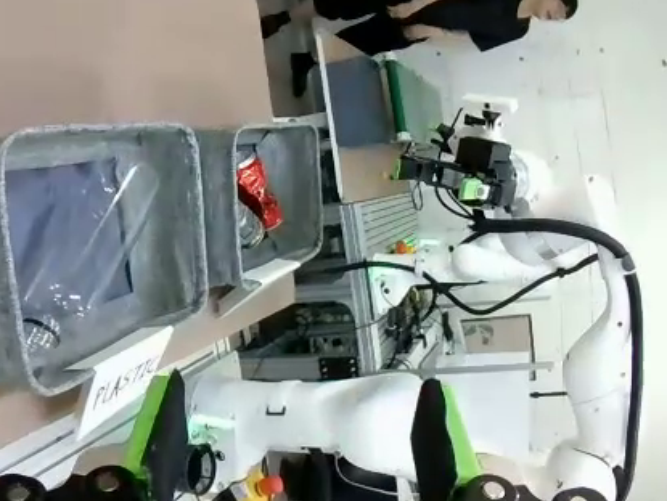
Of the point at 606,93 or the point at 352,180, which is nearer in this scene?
the point at 352,180

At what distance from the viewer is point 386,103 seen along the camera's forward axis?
2075 millimetres

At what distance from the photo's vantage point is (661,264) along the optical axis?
2358mm

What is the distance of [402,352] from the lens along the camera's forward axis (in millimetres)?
2081

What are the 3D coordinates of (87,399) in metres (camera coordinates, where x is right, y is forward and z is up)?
(-0.227, 0.496, -0.139)

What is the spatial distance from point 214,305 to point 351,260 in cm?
110.3

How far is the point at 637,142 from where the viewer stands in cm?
232.3

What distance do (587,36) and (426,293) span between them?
1.367 m

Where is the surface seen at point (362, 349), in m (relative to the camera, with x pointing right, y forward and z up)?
(0.099, 1.910, -0.325)

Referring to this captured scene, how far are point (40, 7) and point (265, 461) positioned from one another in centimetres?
87.0

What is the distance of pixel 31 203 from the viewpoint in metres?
0.528

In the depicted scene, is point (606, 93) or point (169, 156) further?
point (606, 93)

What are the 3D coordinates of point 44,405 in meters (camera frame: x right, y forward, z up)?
(-0.289, 0.523, -0.157)

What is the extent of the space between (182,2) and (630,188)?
2.192m

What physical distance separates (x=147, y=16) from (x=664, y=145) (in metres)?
2.319

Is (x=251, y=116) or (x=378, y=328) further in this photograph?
(x=378, y=328)

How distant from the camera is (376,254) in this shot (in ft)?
6.496

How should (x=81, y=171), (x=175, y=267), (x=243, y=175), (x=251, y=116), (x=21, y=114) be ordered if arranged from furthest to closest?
(x=251, y=116)
(x=243, y=175)
(x=175, y=267)
(x=81, y=171)
(x=21, y=114)

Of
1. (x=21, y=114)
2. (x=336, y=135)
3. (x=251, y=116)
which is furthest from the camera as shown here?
(x=336, y=135)

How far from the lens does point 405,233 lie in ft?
7.568

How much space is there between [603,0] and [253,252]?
7.235 ft

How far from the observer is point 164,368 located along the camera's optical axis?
0.710 m

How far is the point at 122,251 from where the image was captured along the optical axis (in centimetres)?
65.1
